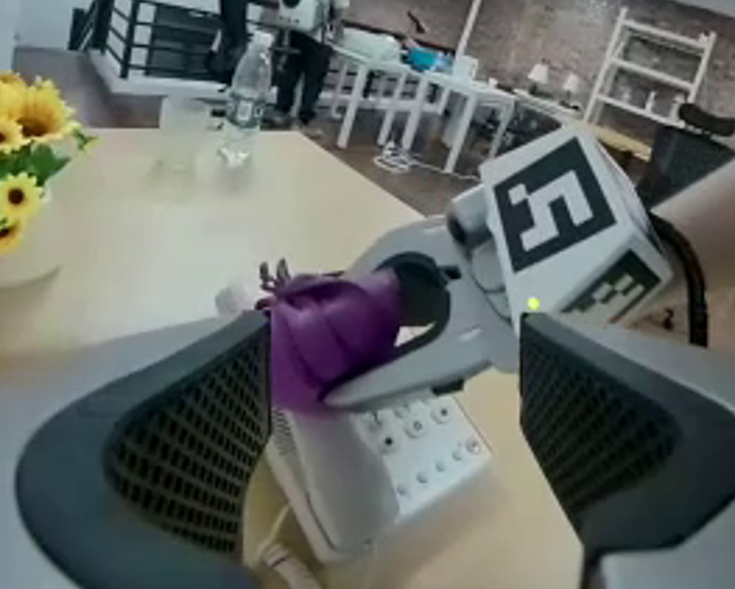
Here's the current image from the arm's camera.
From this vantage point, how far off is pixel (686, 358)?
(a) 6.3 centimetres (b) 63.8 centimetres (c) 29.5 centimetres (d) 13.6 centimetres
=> (a)
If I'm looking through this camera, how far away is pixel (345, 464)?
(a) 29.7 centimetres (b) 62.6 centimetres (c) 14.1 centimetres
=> (a)
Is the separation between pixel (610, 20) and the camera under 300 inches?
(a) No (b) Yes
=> (b)
